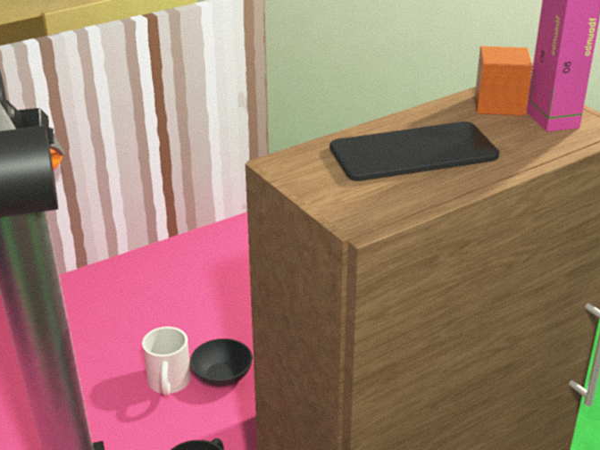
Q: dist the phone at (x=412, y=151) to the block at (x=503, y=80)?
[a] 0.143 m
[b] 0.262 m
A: [a]
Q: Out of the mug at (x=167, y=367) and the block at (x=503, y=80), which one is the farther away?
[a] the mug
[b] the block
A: [a]
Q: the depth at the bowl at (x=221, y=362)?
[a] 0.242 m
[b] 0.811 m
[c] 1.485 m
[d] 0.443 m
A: [c]
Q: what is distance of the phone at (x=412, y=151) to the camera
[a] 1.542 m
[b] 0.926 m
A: [b]
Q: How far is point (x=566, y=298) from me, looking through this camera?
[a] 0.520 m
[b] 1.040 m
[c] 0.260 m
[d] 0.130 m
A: [b]
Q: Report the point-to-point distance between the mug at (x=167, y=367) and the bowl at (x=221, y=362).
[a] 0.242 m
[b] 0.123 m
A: [b]
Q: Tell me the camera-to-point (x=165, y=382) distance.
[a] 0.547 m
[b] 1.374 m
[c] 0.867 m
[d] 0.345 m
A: [b]
